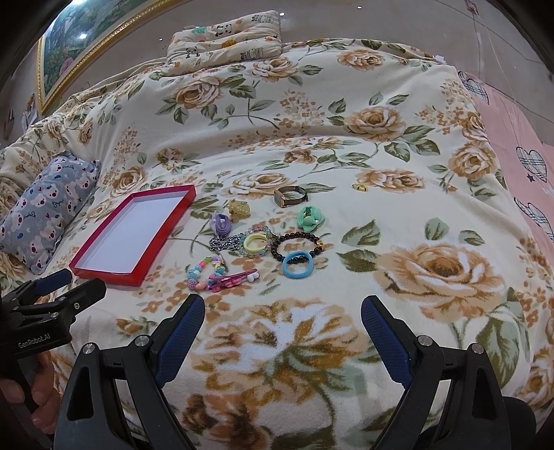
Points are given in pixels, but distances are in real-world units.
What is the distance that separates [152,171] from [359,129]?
2.279 feet

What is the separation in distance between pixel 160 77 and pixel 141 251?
0.668 m

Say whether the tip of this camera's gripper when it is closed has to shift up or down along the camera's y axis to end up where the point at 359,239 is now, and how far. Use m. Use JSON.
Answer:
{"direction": "up", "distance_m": 0.035}

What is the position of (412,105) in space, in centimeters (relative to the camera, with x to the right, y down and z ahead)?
(40.5, -40.7, 46.9)

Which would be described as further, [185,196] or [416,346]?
[185,196]

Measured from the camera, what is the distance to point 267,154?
550 millimetres

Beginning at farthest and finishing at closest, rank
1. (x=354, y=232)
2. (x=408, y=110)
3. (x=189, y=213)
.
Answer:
(x=408, y=110) > (x=189, y=213) > (x=354, y=232)

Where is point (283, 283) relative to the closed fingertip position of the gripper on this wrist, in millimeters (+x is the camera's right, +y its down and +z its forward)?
(2, 15, 108)

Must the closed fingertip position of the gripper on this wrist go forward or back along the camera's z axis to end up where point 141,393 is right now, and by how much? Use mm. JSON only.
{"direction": "back", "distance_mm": 87}

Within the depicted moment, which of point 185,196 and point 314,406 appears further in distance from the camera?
point 185,196

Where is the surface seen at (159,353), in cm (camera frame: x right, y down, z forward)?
(-4.6, 4.4, 6.2)

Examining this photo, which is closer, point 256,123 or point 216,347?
point 216,347

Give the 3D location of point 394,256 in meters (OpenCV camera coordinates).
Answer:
(0.142, 0.023, 0.239)

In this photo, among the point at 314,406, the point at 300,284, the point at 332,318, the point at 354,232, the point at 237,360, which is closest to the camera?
the point at 314,406

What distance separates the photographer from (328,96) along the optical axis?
1.791 feet

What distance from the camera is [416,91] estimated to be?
0.452 metres

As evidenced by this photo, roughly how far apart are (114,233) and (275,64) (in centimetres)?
67.3

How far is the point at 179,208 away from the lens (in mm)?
402

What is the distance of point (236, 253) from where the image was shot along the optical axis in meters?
0.299

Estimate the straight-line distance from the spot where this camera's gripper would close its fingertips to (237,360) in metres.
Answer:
0.090

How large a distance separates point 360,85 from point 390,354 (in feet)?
2.374

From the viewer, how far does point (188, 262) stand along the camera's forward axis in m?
0.291

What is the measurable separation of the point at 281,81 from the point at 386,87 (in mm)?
342

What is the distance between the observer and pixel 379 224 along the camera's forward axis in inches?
11.64

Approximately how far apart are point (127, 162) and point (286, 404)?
853 mm

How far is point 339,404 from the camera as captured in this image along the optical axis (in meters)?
0.126

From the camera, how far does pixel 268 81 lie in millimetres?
540
